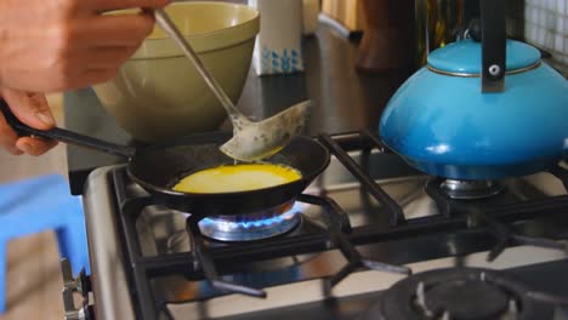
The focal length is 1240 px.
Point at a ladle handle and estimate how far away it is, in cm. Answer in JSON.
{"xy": [196, 62], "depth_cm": 116.9}
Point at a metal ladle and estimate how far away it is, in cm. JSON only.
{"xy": [243, 126], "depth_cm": 121.6}
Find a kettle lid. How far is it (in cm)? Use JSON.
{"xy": [472, 57], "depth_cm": 116.8}
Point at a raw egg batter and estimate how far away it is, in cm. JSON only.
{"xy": [237, 178], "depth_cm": 123.2}
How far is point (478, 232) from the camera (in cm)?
109.6
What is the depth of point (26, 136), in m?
1.283
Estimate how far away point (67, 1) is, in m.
1.084
